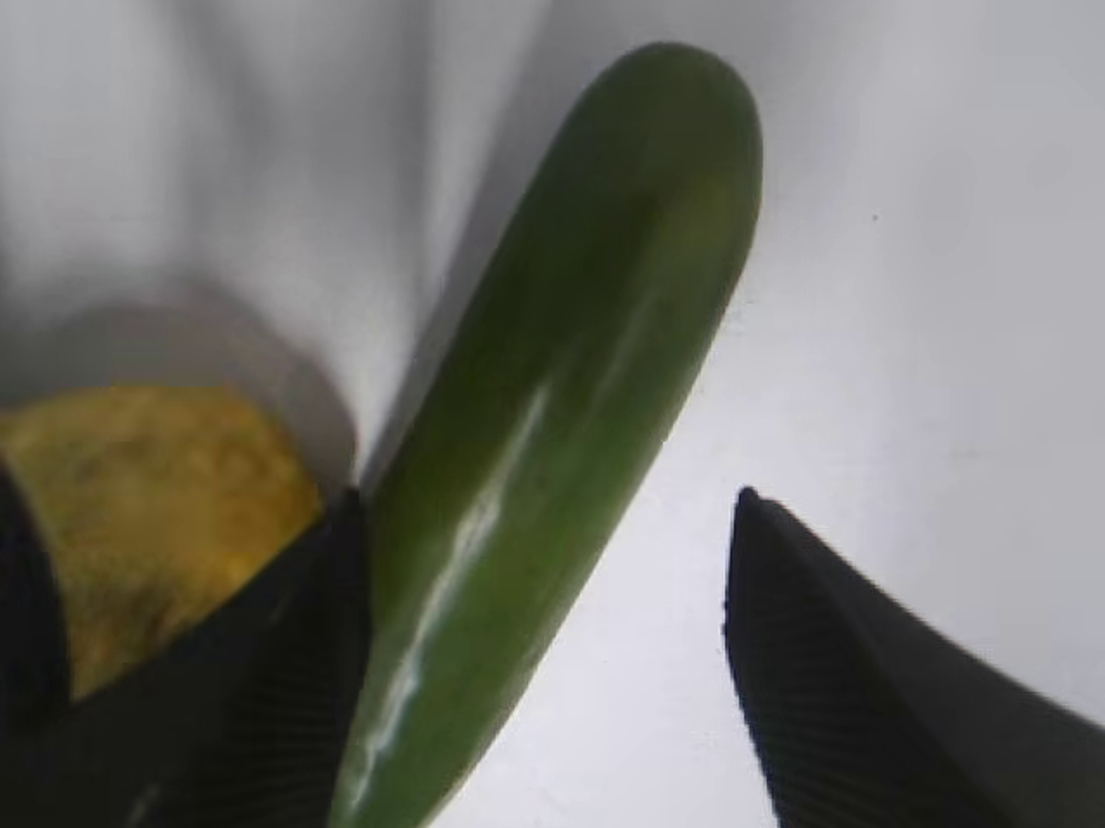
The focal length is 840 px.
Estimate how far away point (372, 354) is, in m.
0.183
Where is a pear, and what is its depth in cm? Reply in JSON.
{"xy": [157, 501], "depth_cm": 13.8}
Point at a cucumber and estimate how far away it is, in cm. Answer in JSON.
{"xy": [553, 433], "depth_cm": 14.8}
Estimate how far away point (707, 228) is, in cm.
14.5
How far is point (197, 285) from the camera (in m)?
0.178
